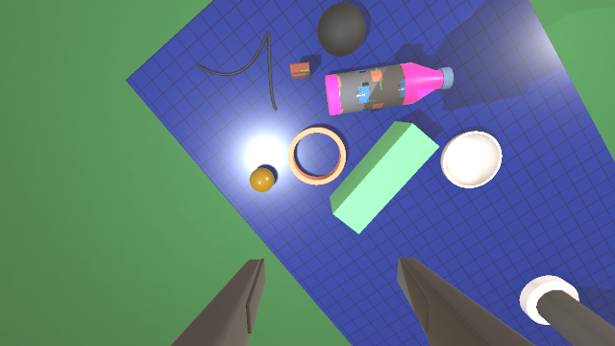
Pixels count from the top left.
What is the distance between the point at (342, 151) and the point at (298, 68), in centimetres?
14.0 centimeters

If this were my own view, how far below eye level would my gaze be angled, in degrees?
77°

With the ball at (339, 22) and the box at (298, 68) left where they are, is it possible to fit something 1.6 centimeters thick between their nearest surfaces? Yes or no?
yes

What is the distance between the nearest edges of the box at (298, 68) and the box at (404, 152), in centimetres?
14.8 centimeters

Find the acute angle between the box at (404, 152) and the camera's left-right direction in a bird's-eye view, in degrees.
51°

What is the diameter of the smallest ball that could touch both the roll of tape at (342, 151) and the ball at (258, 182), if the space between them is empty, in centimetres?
3.2 centimeters

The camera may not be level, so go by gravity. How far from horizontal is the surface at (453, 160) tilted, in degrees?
0°

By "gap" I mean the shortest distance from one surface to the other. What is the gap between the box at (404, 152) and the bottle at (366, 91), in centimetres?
2.4 centimeters

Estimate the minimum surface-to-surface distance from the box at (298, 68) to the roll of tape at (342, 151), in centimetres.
7.6 centimeters

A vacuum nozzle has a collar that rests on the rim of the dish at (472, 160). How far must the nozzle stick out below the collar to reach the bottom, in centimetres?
2.5 centimeters

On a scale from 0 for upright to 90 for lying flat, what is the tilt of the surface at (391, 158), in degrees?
89°

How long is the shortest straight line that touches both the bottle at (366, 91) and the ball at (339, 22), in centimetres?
2.2 centimeters

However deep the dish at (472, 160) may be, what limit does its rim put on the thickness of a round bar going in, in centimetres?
8.3 centimeters

